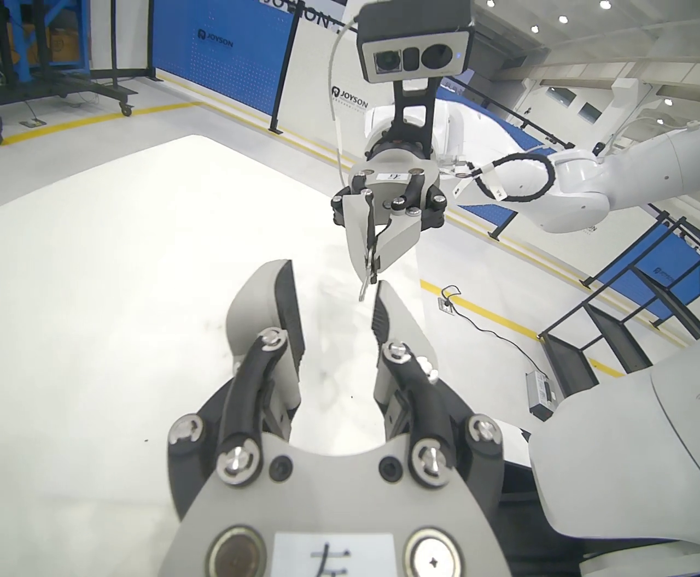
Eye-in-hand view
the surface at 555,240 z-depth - 351.1 centimeters
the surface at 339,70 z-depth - 260.9 centimeters
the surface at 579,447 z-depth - 31.4 centimeters
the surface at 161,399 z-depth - 21.8 centimeters
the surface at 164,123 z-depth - 217.7 centimeters
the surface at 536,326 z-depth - 222.3 centimeters
